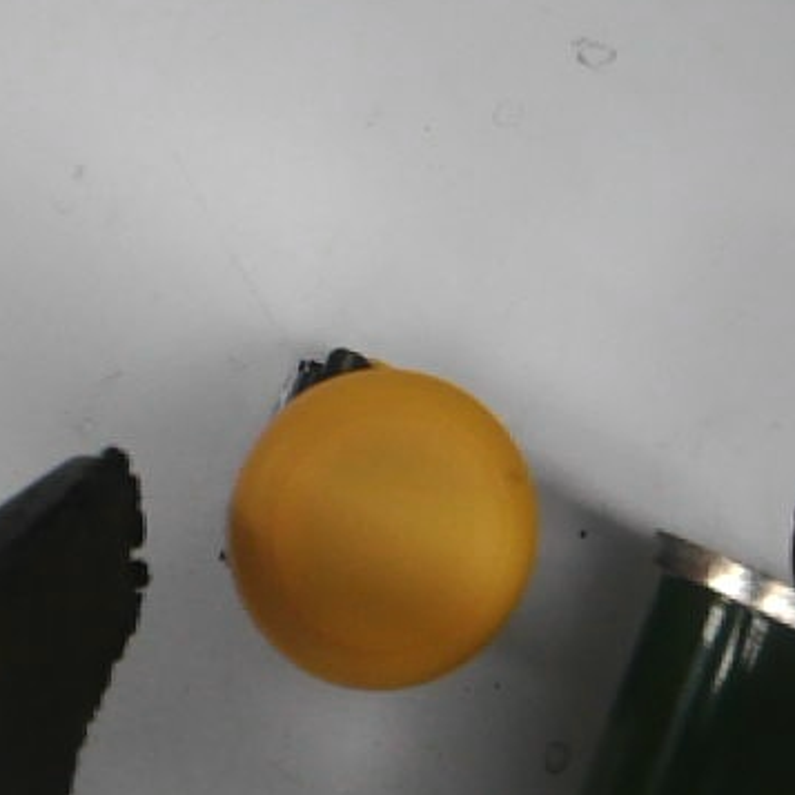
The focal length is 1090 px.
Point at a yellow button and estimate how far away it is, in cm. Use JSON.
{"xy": [381, 535], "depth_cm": 13.6}
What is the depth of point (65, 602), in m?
0.10
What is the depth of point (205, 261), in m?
0.21
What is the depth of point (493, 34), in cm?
22.8
